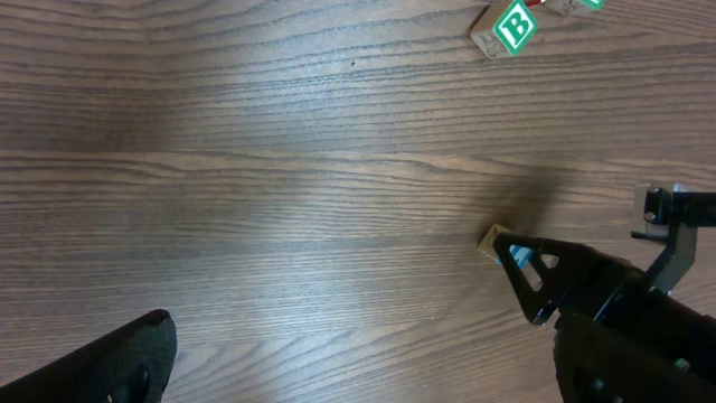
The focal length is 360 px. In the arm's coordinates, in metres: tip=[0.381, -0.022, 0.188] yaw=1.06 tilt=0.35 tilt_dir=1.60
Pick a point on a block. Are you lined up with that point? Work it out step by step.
Block: pixel (503, 31)
Going straight down, the gripper lands at: (281, 178)
Offset right in the image ≈ 0.161 m
Offset up in the image ≈ 0.105 m
Image right, in the arm's axes = (cos(yaw), sin(yaw)) = (cos(1.06), sin(1.06)) = (0.489, 0.872)
Image up, in the arm's axes = (-sin(yaw), cos(yaw)) = (-0.872, 0.489)
Move = offset right × image right + offset up × image up = 0.161 × (0.489, 0.872) + 0.105 × (-0.872, 0.489) = (-0.013, 0.192) m
Target = tip + move = (0.381, -0.022) + (-0.013, 0.192) = (0.368, 0.170) m
Length of the move = √((-0.013)² + 0.192²) = 0.192 m
Lined up (within 0.02 m)? 0.192 ≥ 0.02, so no
